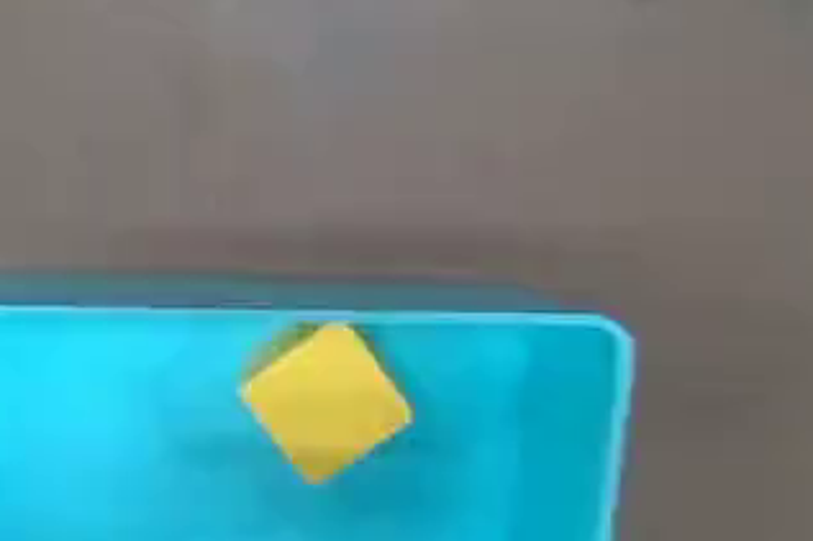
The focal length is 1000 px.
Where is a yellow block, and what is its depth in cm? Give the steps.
Position in the image: (321, 393)
Edge pixels: (283, 339), (363, 455)
Apparent size = √((363 − 283)² + (455 − 339)²) = 141 px
Physical size ≈ 5.4 cm
Distance from the camera = focal length × physical size / apparent size = 1000 × 5.4 / 141 = 38.3 cm
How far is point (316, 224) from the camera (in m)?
0.41
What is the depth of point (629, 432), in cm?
43.7
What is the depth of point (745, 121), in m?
0.41
